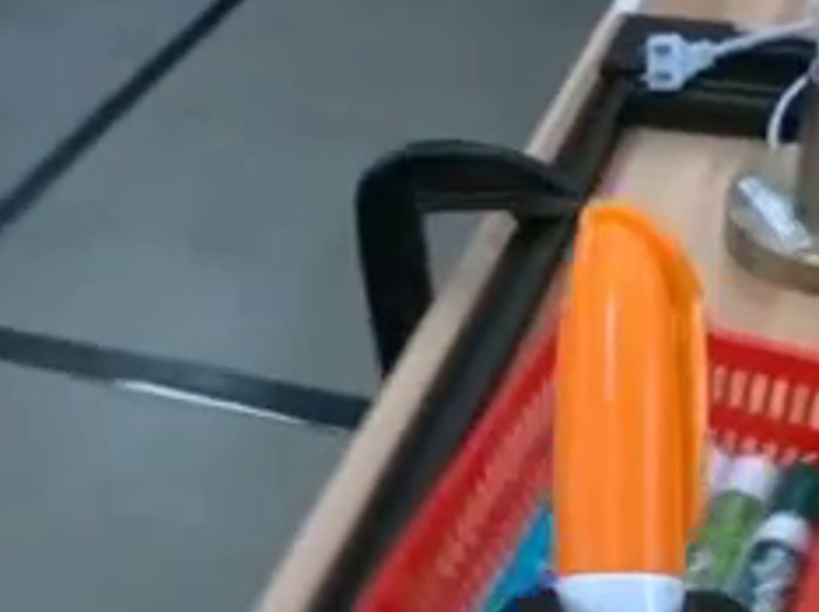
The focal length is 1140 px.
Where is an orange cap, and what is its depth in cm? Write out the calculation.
Position in the image: (631, 337)
Edges: (558, 389), (701, 389)
Span in pixels = 701 - 558 = 143 px
Physical span ≈ 1.4 cm
Depth = focal length × physical span / span in pixels = 1140 × 1.4 / 143 = 11.2 cm
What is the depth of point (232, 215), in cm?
215.2
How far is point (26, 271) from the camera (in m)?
2.064
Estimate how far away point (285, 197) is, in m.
2.181
